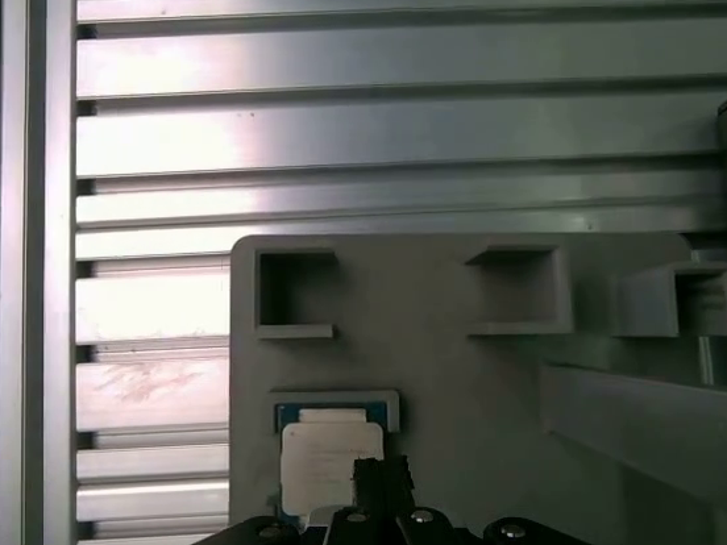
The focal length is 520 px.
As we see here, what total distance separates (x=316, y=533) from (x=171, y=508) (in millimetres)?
153

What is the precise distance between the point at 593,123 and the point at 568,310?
111mm

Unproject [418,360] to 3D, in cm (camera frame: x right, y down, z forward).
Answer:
(2.5, 4.0, 23.9)

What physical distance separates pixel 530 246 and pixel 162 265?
0.17 meters

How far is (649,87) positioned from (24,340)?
32.9 centimetres

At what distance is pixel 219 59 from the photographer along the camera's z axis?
0.839ft

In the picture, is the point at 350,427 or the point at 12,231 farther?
the point at 12,231

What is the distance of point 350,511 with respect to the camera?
0.381ft

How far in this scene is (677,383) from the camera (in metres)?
0.15

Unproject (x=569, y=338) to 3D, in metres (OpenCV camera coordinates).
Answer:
(0.095, 0.031, 0.244)

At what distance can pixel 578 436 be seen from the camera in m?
0.21

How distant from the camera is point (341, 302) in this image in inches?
9.46

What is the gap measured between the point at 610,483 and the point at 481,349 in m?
0.08

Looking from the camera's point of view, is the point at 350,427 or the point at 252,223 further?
the point at 252,223

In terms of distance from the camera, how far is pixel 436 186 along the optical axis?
25.5 centimetres

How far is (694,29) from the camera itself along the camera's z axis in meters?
0.27

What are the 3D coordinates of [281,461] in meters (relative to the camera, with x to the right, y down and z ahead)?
(-0.035, 0.079, 0.217)

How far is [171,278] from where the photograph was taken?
244 millimetres

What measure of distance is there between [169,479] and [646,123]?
287 mm

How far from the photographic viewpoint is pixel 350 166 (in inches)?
9.98
